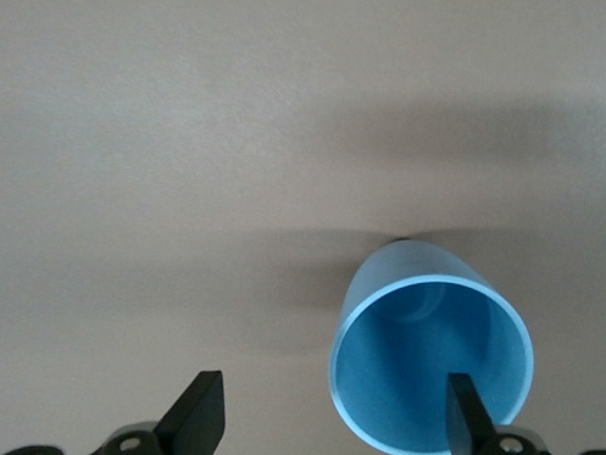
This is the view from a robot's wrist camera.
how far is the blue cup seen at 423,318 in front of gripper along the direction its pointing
11.2 cm
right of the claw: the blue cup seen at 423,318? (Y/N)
Y
